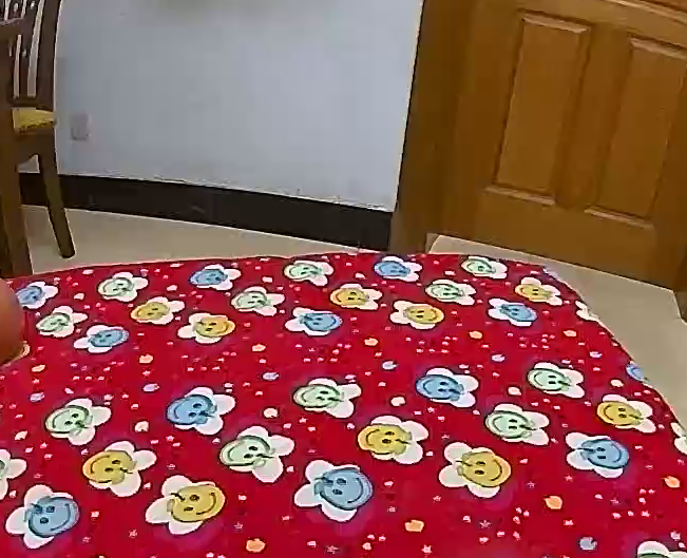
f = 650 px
The spot at pixel (x=382, y=128) and the spot at pixel (x=152, y=200): distance? [feet]
Answer: 2.6 feet.
If I'm looking through this camera, how far away is the spot at pixel (x=320, y=249)? [feet]
Answer: 6.3 feet.
What depth does the camera see the spot at pixel (x=290, y=203) at? [feet]
Answer: 6.4 feet.
Can you tell how far the spot at pixel (x=382, y=128) is from the camera? [feet]
Answer: 5.8 feet.
I'd like the distance from the camera to the spot at pixel (x=565, y=495). [feet]
Answer: 1.0 feet.
Estimate depth: the spot at pixel (x=357, y=289). [feet]
Answer: 1.6 feet.
Kindly provide the distance between the spot at pixel (x=565, y=495) and the spot at pixel (x=320, y=249). [feet]
Answer: 5.4 feet.
What's the z-distance of the spot at pixel (x=152, y=200) from the camera? [feet]
Answer: 6.8 feet.
